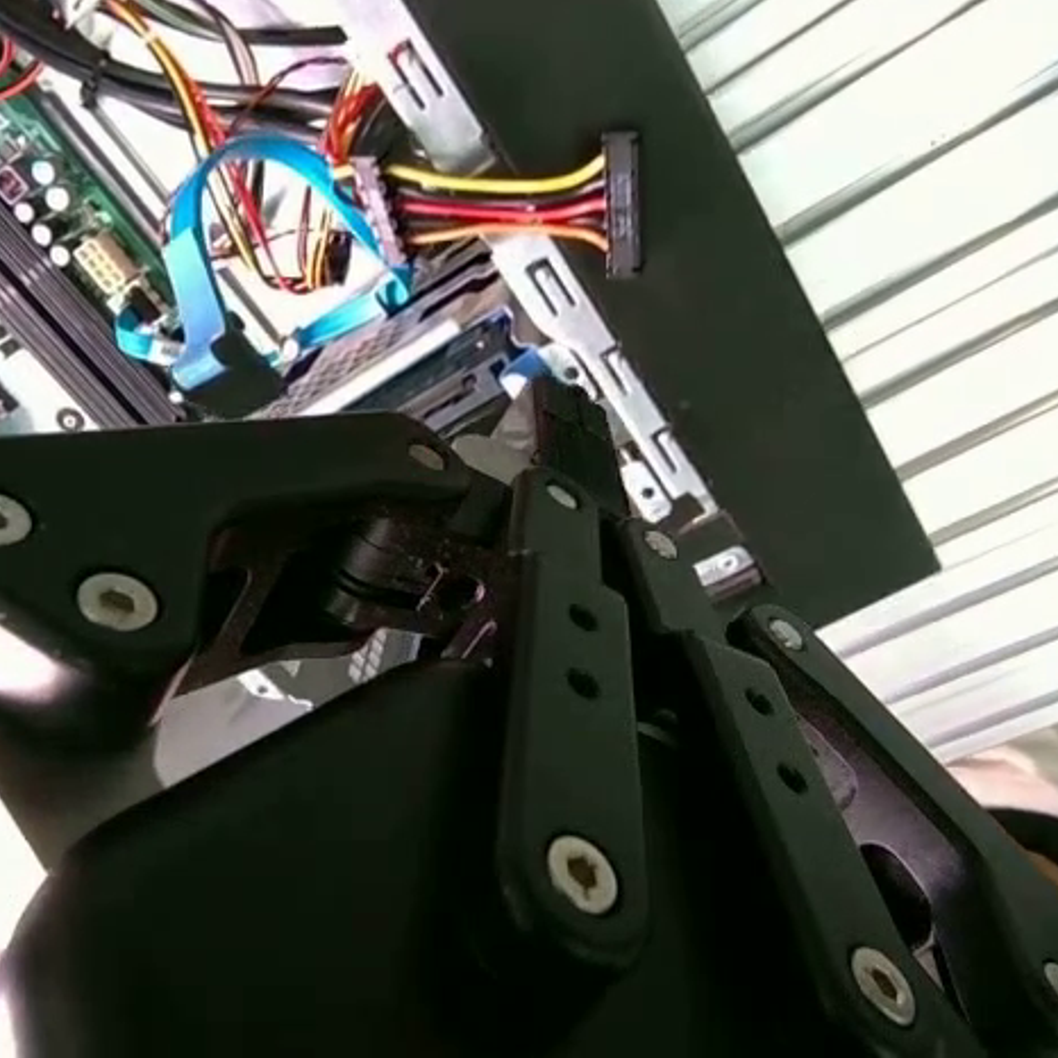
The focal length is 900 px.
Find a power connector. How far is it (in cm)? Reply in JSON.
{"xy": [616, 196], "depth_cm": 15.4}
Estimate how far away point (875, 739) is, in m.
0.107
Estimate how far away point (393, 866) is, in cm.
6.8
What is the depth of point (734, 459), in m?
0.196
